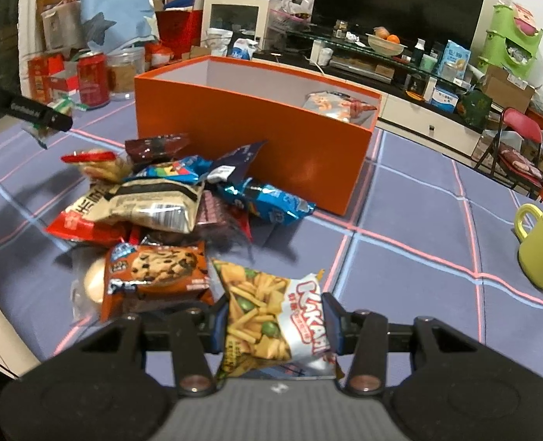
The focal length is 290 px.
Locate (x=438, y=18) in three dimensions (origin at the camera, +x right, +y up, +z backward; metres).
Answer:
(0.978, 1.223, -1.192)

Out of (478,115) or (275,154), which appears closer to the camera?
(275,154)

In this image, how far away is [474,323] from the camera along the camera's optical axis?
220 millimetres

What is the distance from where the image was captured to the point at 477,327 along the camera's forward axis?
0.217 metres

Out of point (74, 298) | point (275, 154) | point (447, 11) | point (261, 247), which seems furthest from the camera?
point (447, 11)

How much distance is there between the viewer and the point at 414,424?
0.127 ft

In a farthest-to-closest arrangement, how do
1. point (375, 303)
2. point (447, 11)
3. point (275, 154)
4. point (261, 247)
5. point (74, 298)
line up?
1. point (447, 11)
2. point (275, 154)
3. point (261, 247)
4. point (375, 303)
5. point (74, 298)

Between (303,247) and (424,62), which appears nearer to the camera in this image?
(303,247)

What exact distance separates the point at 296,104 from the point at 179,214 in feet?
0.971

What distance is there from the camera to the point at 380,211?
331 millimetres

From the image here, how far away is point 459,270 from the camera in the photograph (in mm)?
271

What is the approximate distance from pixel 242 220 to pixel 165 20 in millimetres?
2065

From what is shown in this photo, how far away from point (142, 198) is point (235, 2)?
1.877m

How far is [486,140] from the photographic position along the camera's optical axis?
1240 mm

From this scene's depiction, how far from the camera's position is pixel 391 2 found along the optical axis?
50.17 inches

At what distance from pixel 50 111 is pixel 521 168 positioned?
5.164 ft

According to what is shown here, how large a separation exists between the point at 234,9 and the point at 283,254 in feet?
6.380

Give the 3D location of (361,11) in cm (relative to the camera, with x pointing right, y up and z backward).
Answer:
(54.0, 131.2, -139.4)

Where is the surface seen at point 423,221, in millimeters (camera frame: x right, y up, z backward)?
(191, 0, -329)

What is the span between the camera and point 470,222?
0.344 metres

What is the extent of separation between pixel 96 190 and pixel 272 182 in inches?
7.37

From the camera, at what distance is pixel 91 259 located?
209 millimetres

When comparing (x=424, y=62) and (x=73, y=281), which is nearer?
(x=73, y=281)
